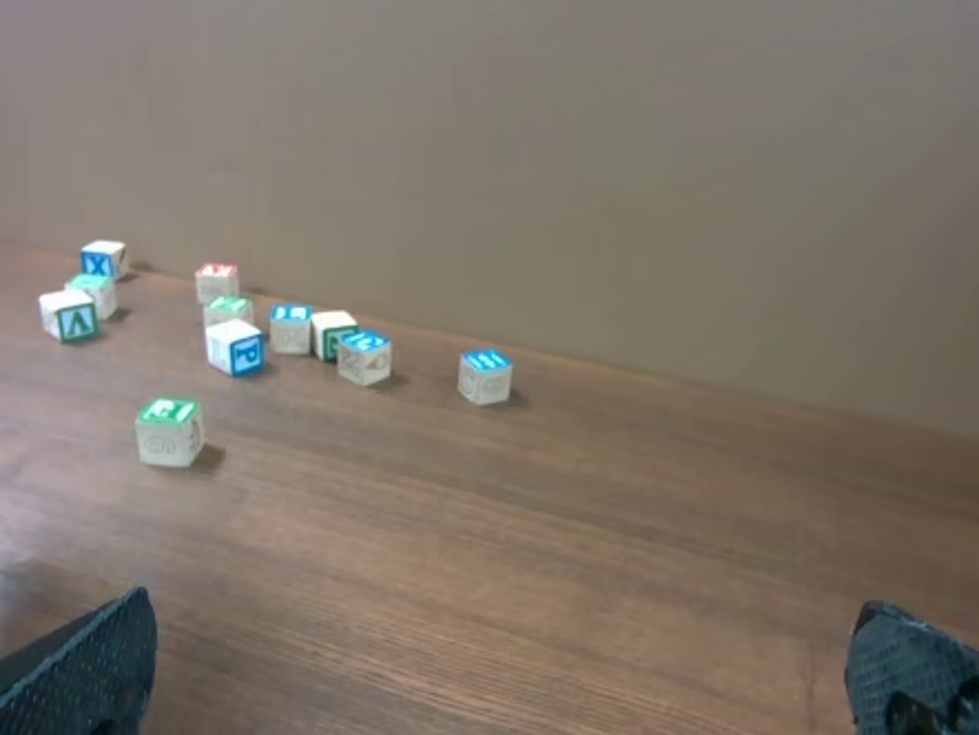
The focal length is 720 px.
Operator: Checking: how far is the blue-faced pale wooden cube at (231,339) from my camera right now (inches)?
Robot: It's about 21.3 inches away.
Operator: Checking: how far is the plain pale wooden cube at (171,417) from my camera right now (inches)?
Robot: It's about 16.9 inches away.
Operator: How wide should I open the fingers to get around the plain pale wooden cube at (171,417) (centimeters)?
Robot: About 3.7 centimeters across.
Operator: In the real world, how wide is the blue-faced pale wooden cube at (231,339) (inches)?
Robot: Probably around 1.6 inches.
